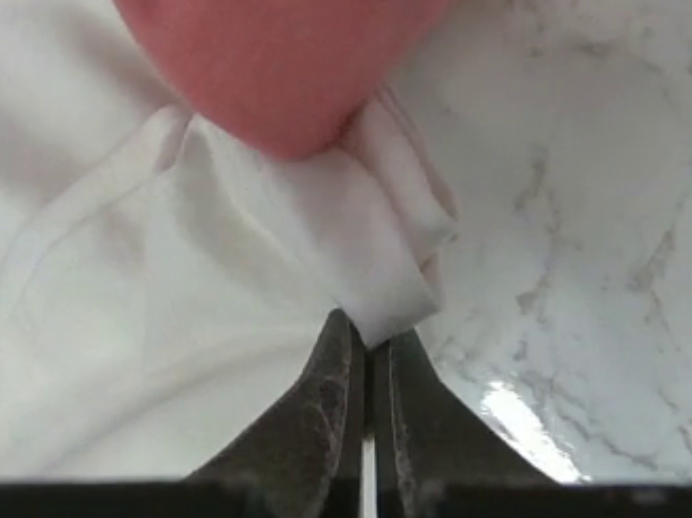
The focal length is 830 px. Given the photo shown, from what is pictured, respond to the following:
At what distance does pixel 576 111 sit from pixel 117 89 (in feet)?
0.413

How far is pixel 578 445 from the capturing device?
19.7 centimetres

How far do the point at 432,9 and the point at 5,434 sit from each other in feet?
0.587

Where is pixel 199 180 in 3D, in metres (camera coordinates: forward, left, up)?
(0.184, 0.032, 0.018)

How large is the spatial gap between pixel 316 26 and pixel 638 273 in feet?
0.322

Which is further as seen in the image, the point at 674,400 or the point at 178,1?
the point at 674,400

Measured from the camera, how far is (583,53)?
18.7 centimetres

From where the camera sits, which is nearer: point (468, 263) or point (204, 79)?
point (204, 79)

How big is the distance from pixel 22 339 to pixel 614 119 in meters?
0.172

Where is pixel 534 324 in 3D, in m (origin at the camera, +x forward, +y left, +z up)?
(0.199, -0.046, -0.016)

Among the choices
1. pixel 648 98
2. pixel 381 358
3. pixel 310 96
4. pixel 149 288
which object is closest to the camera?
pixel 381 358

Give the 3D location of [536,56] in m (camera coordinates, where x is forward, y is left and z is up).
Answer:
(0.192, -0.045, 0.048)

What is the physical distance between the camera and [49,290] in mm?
233

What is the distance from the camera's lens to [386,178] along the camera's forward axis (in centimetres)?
15.5

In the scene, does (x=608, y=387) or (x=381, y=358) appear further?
(x=608, y=387)

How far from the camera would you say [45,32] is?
0.248 m

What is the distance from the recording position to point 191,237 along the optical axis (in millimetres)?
186

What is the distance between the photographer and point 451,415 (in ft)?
0.316

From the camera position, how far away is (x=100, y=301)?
8.68 inches

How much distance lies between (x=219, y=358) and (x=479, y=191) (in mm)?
74

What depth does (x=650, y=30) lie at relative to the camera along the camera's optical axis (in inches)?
7.04

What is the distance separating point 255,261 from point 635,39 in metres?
0.098

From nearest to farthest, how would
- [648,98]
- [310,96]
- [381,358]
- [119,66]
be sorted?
[381,358] → [310,96] → [648,98] → [119,66]
